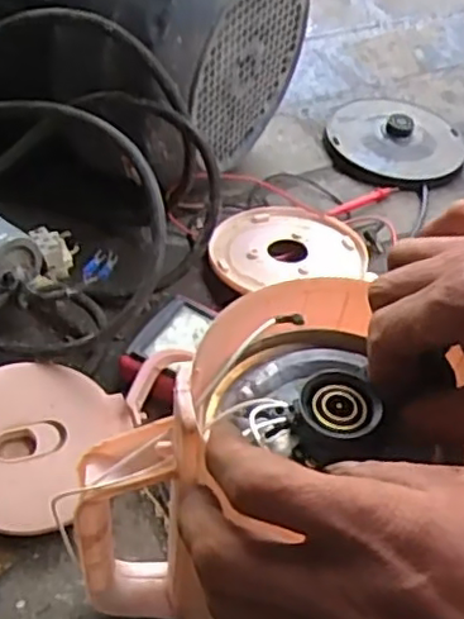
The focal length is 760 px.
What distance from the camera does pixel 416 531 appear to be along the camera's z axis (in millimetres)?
243

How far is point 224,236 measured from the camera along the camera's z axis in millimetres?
721

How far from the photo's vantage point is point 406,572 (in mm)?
240

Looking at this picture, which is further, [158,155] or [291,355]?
[158,155]

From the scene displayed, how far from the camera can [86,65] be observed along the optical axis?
636 millimetres

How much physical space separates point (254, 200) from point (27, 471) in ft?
1.274

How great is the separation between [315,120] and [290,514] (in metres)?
0.719

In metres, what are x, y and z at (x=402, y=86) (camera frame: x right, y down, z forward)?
(0.212, -0.276, 0.976)

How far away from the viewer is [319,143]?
33.87 inches

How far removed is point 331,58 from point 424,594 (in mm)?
889

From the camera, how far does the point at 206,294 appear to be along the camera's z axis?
67.9cm

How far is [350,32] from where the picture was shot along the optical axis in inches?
42.62

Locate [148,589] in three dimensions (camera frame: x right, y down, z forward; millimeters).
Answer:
(-51, 172, 452)

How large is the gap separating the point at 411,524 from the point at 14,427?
349 mm

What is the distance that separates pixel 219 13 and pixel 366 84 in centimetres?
40.7

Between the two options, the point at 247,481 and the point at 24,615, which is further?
the point at 24,615

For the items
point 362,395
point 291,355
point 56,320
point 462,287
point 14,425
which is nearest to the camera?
point 462,287

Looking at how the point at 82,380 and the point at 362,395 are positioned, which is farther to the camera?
the point at 82,380

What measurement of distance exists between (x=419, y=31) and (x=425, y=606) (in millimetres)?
999

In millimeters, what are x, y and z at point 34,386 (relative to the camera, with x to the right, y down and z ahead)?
(-143, 56, 539)

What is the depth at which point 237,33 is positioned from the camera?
0.658 m

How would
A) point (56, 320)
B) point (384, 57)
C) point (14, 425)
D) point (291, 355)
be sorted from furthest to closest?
point (384, 57), point (56, 320), point (14, 425), point (291, 355)

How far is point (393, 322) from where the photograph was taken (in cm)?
31.6
